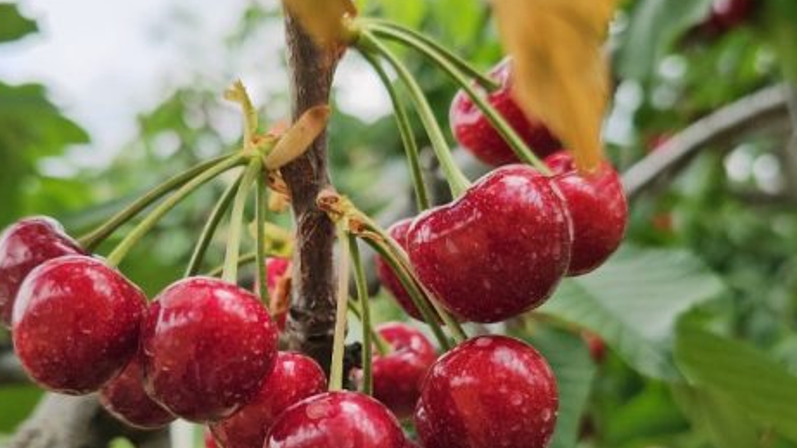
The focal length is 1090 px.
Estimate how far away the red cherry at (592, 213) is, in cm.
18.1
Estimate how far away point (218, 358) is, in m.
0.157
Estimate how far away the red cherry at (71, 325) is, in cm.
16.3
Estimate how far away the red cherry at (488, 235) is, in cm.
15.9
